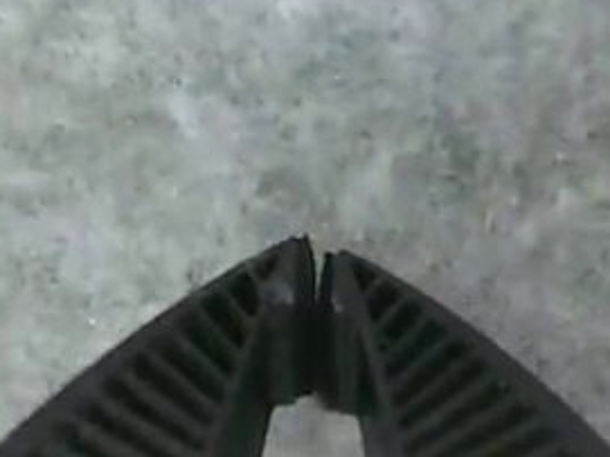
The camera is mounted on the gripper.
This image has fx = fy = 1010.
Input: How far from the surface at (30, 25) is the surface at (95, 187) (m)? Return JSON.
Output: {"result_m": 0.021}
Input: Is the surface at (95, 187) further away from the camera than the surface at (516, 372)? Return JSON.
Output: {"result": true}
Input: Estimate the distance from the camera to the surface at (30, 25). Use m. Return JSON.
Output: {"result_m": 0.123}
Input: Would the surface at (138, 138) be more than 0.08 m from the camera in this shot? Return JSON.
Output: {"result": true}
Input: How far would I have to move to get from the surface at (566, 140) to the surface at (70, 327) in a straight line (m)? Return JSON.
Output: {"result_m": 0.065}
